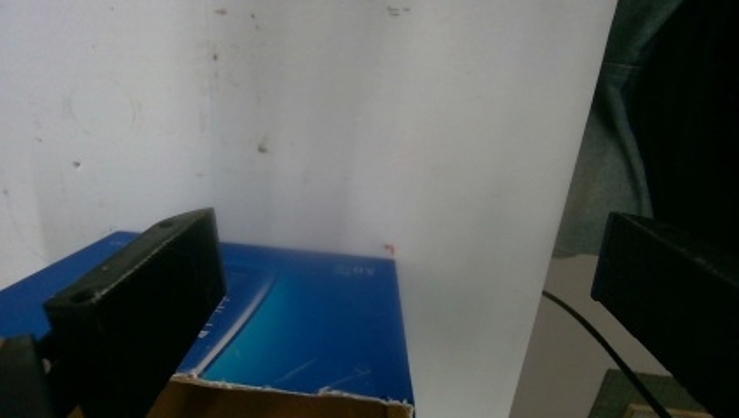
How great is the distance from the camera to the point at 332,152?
11.99 inches

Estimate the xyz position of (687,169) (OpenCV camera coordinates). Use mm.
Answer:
(301, -38, 355)

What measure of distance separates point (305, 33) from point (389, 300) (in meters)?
0.203

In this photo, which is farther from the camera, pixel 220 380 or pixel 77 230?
pixel 77 230

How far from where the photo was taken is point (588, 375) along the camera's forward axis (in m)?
1.175

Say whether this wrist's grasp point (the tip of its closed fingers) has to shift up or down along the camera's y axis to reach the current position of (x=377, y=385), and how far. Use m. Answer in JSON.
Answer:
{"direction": "down", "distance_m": 0.081}

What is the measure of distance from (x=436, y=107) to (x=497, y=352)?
24.2 cm

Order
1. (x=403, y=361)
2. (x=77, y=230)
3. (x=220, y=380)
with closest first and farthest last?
(x=220, y=380) → (x=403, y=361) → (x=77, y=230)

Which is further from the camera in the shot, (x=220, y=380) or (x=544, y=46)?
(x=544, y=46)

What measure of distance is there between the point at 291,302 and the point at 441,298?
6.02 inches

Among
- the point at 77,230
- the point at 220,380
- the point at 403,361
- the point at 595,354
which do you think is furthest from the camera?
the point at 595,354

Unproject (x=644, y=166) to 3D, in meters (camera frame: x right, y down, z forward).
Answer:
(0.282, -0.044, 0.386)

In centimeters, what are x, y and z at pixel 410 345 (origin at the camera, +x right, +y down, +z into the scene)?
(3.9, 13.1, 36.3)

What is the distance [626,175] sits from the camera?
39.5 centimetres

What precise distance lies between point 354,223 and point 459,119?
4.74 inches

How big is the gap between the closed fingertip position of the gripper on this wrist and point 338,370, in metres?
0.115

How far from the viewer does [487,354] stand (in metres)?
0.367

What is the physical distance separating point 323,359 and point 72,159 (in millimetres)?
268

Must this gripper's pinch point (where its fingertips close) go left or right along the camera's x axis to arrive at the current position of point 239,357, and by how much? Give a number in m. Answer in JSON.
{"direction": "left", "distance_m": 0.078}

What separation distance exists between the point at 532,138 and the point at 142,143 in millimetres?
313

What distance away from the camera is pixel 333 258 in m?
0.320

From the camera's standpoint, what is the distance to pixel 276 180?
0.311 metres

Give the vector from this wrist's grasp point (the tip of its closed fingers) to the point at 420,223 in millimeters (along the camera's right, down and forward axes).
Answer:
(34, 5, 210)

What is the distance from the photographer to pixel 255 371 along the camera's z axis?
18.9 cm

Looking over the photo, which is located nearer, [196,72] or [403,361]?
[403,361]

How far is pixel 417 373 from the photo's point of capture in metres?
0.373

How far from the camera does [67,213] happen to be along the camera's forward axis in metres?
0.318
